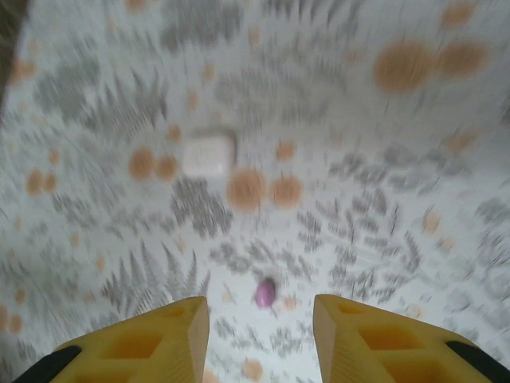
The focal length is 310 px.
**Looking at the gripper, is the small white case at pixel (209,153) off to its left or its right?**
Left, as far as I can tell.

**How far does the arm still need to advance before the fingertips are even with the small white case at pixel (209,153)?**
Approximately 8.7 in.

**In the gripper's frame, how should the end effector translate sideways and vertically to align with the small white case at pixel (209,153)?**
You'd move 1.8 in to the left and 0.9 in down.

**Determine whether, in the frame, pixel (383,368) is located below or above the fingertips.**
In the frame, pixel (383,368) is below the fingertips.

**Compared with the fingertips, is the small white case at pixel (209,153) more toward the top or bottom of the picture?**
The small white case at pixel (209,153) is closer to the top edge than the fingertips.

